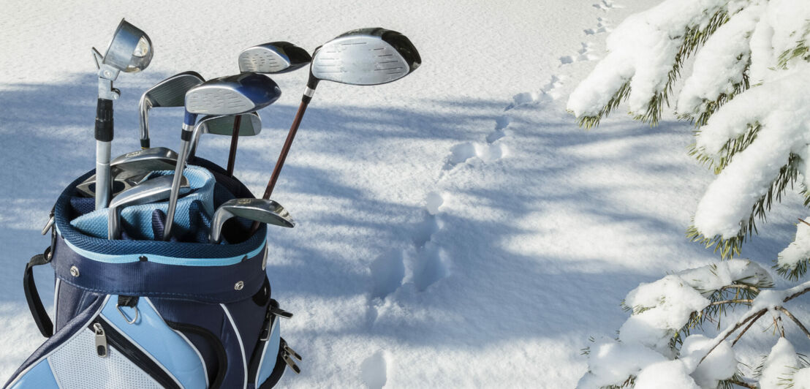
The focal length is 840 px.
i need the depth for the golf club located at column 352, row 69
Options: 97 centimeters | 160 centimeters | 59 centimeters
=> 97 centimeters
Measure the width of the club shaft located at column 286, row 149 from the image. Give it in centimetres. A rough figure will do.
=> 1 centimeter
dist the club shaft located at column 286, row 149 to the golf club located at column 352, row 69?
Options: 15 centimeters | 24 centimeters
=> 15 centimeters
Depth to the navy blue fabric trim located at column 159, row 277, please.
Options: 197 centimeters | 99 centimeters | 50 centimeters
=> 99 centimeters
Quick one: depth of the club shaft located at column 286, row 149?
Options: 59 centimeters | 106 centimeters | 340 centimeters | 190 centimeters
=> 106 centimeters
